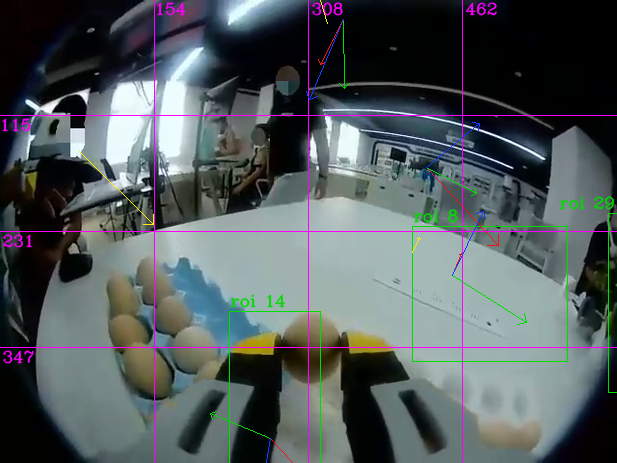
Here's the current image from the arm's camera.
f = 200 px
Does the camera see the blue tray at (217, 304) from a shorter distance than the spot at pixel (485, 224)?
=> Yes
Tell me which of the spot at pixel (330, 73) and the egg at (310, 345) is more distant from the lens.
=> spot at pixel (330, 73)
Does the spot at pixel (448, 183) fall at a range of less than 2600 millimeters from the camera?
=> Yes
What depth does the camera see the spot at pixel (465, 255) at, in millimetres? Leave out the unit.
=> 502
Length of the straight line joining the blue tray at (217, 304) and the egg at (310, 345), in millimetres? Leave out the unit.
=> 149
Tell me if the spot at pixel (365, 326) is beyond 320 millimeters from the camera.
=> No
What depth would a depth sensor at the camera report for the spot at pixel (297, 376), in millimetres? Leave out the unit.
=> 102
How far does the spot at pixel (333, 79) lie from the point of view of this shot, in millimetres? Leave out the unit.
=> 3185
